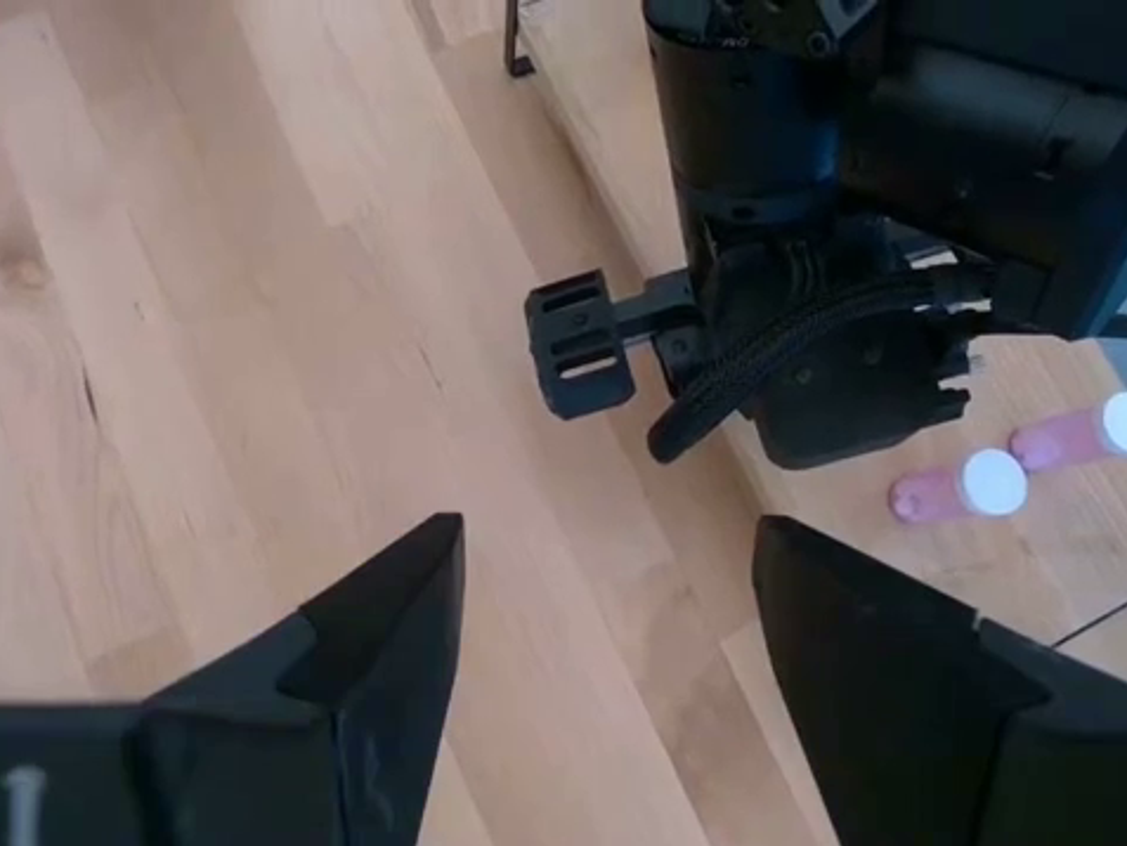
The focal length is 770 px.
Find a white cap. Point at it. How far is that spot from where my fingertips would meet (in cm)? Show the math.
Where the fingertips would meet: at (610, 543), depth ≈ 10.9 cm
White cap: at (991, 476), depth ≈ 30.0 cm
Ahead = object depth - fingertip depth = 30.0 - 10.9 = 19.1 cm
Right of the fingertips ≈ 16.9 cm
Down from the fingertips ≈ 0.7 cm
Straight-line distance = √(ahead² + right² + down²) = √(19.1² + 16.9² + 0.7²) = 25.5 cm
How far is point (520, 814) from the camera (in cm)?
36.0
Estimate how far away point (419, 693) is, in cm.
8.1
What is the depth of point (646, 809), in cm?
36.4
